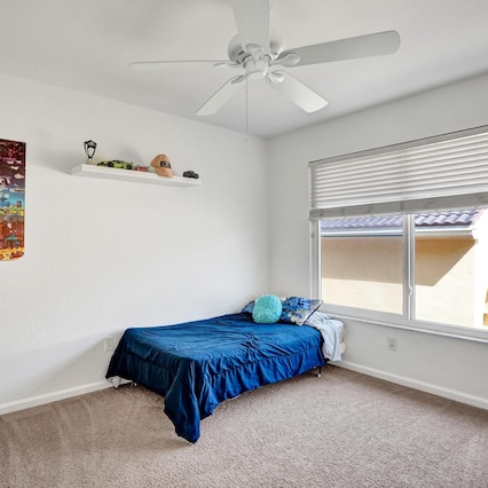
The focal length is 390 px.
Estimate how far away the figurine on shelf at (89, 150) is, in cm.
320.3
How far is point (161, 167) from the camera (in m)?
3.445
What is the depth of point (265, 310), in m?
3.881
